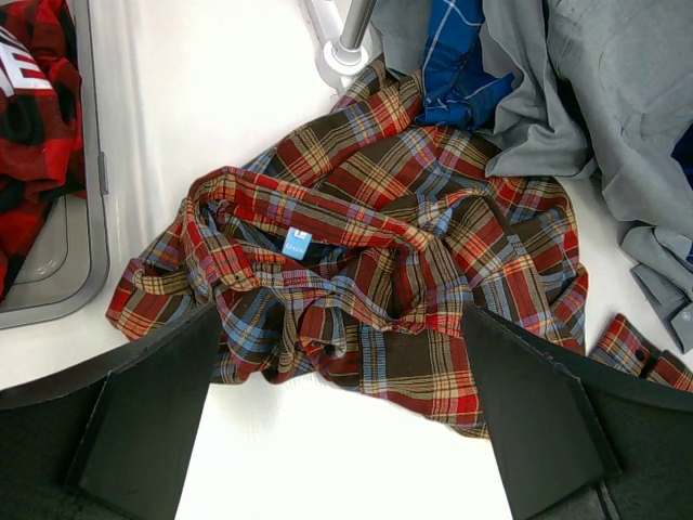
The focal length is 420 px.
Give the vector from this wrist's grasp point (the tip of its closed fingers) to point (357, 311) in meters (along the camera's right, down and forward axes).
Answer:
(0.009, 0.017, 0.174)

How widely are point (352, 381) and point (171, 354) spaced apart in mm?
281

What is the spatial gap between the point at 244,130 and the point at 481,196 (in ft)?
0.866

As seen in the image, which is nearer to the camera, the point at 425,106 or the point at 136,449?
the point at 136,449

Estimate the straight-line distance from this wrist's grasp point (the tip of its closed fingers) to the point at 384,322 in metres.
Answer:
0.197

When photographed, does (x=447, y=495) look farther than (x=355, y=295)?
Yes

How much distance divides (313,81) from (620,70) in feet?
1.078

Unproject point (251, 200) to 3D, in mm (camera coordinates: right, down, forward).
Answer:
(-84, -55, 368)

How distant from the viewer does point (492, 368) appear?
12.2 cm

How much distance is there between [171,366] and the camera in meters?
0.112

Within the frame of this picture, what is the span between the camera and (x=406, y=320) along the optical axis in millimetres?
355

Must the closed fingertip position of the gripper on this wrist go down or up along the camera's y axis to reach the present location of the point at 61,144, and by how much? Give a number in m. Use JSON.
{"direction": "up", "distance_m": 0.110}

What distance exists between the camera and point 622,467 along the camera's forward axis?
0.064 meters

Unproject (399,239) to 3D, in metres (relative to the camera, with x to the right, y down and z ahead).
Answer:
(0.045, -0.021, 0.377)

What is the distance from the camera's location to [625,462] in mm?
63

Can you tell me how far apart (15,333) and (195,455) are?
188mm

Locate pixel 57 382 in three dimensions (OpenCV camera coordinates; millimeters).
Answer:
(-59, 24, 85)

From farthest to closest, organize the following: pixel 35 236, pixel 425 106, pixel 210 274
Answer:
pixel 425 106 > pixel 35 236 > pixel 210 274

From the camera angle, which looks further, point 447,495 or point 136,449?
point 447,495

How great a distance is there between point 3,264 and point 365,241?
0.983 ft

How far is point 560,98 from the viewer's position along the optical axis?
0.442m

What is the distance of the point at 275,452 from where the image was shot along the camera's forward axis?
377 millimetres

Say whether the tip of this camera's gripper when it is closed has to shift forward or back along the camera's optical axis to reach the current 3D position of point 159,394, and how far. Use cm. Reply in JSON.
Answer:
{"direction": "back", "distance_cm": 4.4}

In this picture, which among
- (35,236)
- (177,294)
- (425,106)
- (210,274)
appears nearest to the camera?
(210,274)

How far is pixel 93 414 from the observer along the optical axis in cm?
7.9

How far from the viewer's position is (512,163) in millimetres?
473

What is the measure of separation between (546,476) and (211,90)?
49.3 centimetres
